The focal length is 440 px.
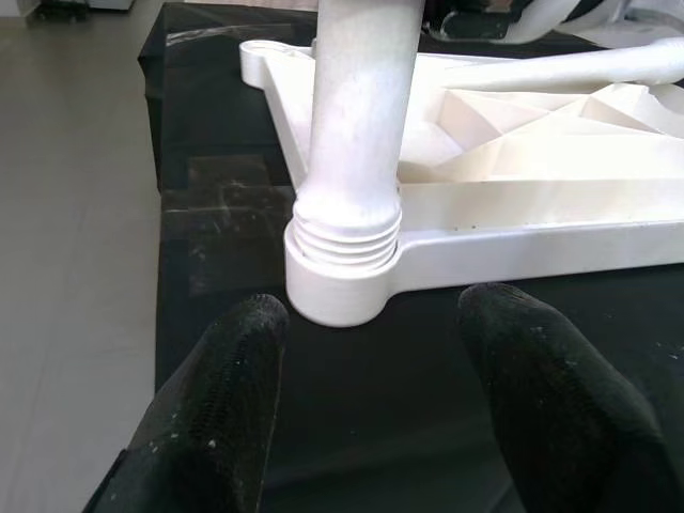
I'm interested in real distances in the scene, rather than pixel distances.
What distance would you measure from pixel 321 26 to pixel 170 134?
238mm

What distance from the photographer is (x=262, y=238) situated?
25.6cm

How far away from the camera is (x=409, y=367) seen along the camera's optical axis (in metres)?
0.197

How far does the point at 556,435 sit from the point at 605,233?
20.1 centimetres

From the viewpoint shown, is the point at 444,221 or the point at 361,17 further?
the point at 444,221

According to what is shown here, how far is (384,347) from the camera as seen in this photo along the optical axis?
0.661 feet

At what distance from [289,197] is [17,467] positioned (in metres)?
0.899

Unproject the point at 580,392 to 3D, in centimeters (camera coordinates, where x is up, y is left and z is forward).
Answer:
(-2.0, -3.4, 6.2)

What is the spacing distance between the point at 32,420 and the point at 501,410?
3.544 ft

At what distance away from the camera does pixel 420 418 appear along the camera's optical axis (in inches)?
7.21

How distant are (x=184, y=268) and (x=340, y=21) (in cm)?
14.8

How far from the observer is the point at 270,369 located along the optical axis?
0.266 feet

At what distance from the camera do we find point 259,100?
0.415 metres

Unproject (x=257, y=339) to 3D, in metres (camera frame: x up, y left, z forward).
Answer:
(-0.016, 0.016, 0.079)

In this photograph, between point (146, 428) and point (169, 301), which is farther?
point (169, 301)

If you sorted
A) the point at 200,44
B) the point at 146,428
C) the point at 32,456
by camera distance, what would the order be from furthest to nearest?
the point at 32,456
the point at 200,44
the point at 146,428

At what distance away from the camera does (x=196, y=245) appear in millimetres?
244

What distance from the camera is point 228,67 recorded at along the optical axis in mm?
480

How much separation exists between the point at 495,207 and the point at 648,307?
110 millimetres

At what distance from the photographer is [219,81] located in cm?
44.5

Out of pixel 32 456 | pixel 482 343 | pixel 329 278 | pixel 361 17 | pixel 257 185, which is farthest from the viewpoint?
pixel 32 456

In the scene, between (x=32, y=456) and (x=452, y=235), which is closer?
(x=452, y=235)

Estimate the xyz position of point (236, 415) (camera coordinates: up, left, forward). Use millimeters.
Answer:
(-25, 17, 66)
